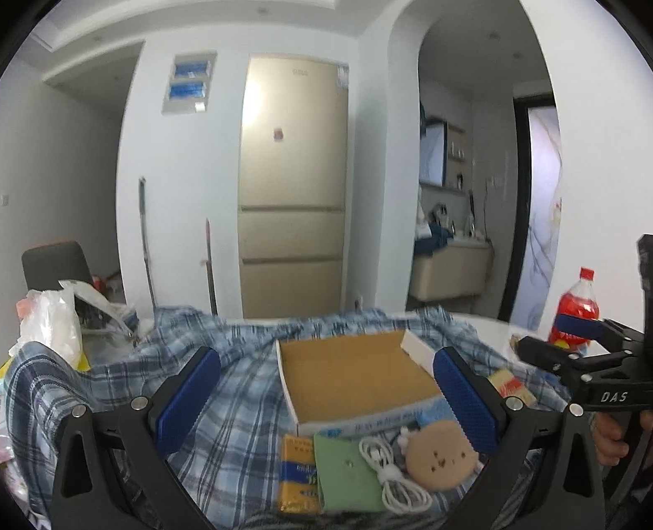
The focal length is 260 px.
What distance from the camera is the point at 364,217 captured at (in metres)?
1.630

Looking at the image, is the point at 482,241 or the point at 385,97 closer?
the point at 385,97

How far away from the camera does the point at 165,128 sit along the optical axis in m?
1.278

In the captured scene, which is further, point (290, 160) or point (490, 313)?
point (490, 313)

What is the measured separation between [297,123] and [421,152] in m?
1.354

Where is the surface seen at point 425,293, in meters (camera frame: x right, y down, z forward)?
(0.663, 0.188, 1.622)

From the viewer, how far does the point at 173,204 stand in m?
1.428

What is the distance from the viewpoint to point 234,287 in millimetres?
1677

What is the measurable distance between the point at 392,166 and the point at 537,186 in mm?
1278

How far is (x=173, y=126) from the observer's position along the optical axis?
1292 millimetres

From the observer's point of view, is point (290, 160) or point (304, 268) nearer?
point (290, 160)

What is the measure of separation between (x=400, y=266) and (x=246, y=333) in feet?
4.011

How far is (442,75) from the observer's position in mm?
1641

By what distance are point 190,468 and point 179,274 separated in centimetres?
162.0

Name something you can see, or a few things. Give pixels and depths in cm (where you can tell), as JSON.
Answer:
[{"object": "cable", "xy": [386, 472]}, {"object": "open box", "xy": [352, 376], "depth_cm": 37.0}]

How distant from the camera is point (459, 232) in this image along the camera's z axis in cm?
213.0

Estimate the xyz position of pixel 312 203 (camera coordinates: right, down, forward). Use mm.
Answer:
(-67, -296, 1202)

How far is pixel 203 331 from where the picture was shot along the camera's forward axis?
45.2cm
